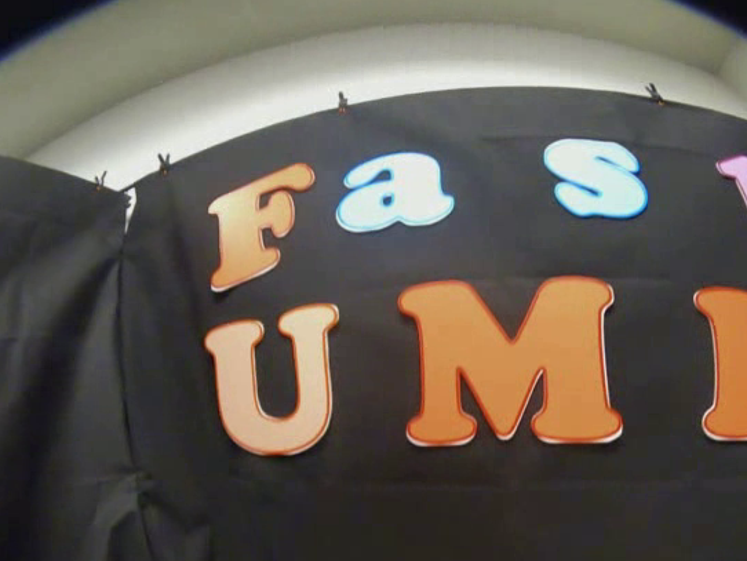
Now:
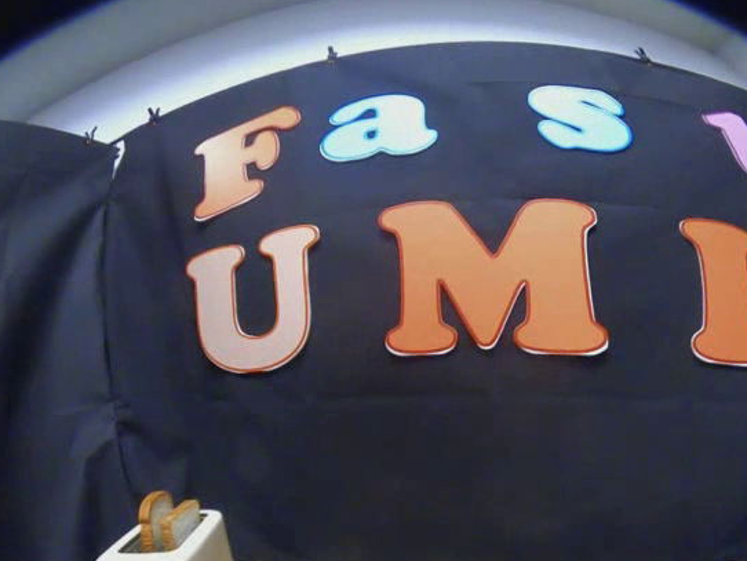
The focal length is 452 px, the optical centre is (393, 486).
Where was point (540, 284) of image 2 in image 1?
[558, 371]
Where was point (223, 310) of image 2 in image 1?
[244, 389]
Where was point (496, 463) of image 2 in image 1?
[513, 544]
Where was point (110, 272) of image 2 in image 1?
[127, 338]
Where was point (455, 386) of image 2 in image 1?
[473, 471]
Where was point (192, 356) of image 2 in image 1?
[213, 432]
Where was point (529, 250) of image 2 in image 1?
[547, 334]
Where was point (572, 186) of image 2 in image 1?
[589, 259]
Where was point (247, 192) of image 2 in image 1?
[264, 261]
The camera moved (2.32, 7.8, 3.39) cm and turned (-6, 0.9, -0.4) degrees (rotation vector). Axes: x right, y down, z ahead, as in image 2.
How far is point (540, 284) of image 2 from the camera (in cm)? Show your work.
Same point in image 1: (558, 371)
Lens distortion: too large to triangulate
Estimated depth: about 60.8 cm
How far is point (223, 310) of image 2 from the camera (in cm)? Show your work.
Same point in image 1: (244, 389)
Lens distortion: too large to triangulate
Estimated depth: about 75.6 cm
